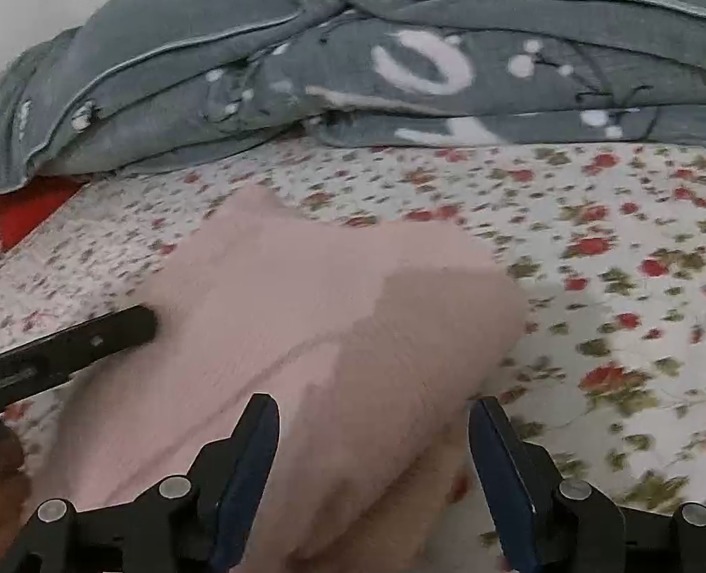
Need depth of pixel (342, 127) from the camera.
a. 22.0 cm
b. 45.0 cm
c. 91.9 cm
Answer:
b
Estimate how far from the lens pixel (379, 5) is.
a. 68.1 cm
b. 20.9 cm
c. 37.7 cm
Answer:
c
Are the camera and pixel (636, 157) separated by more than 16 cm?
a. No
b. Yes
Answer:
b
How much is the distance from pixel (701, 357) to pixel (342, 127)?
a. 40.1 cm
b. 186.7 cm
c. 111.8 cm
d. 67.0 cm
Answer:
a
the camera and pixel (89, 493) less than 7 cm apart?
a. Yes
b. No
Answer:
b
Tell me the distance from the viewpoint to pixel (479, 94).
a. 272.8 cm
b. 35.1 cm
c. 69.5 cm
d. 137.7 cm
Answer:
b
